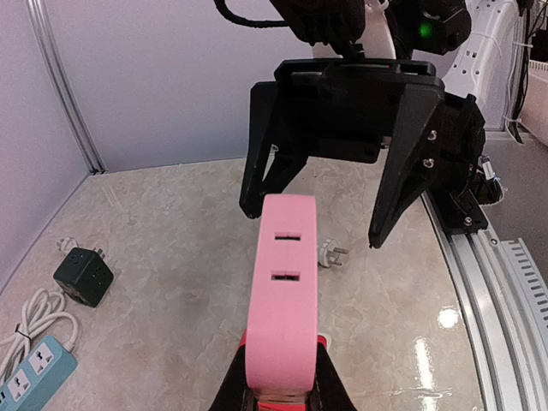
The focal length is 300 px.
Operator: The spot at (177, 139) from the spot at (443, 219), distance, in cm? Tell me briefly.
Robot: Roughly 56.8 cm.
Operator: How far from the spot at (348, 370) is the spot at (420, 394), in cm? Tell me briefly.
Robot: Best guess: 7.4 cm.
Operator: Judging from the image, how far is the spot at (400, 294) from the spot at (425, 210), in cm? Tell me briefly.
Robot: It's about 15.3 cm.
